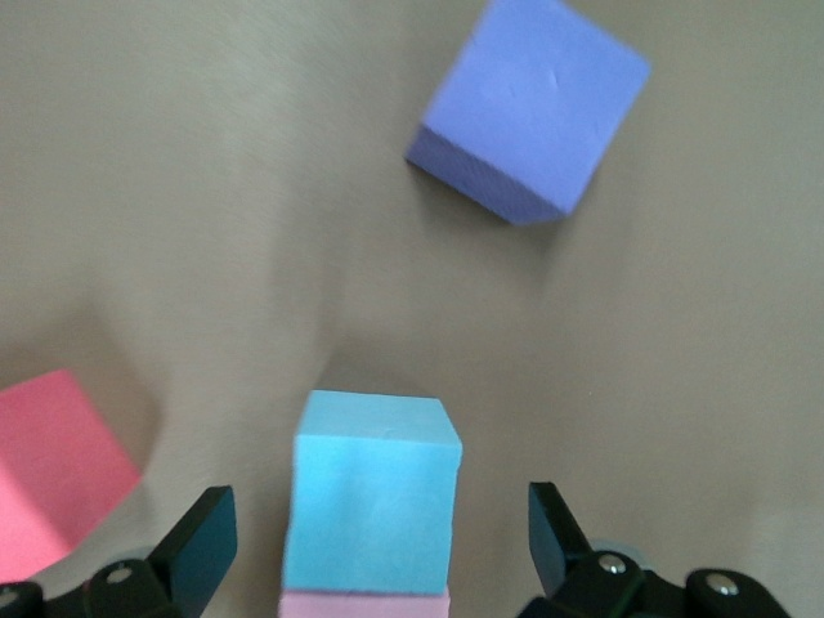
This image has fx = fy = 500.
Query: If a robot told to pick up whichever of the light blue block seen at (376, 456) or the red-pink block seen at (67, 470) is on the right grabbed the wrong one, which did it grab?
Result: The red-pink block.
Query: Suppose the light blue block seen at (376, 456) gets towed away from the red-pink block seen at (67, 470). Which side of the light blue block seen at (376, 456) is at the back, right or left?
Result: Left.
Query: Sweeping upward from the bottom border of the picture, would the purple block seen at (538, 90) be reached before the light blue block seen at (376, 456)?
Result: No.
